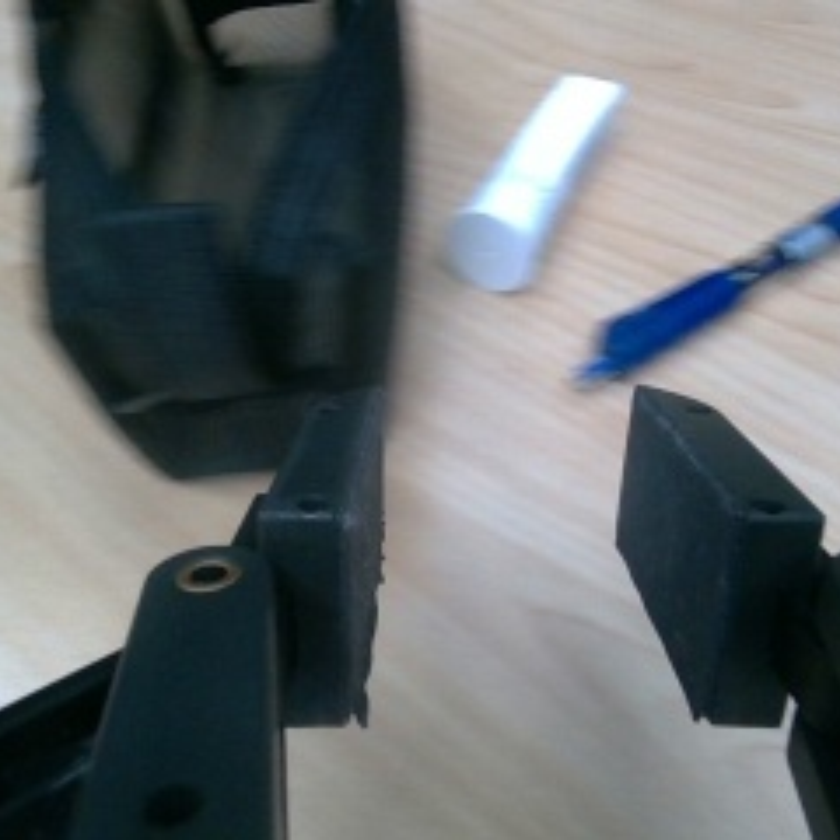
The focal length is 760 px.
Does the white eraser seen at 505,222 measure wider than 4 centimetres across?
no
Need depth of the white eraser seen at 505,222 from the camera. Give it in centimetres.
20.1 centimetres
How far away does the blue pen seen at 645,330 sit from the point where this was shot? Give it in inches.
7.7 inches
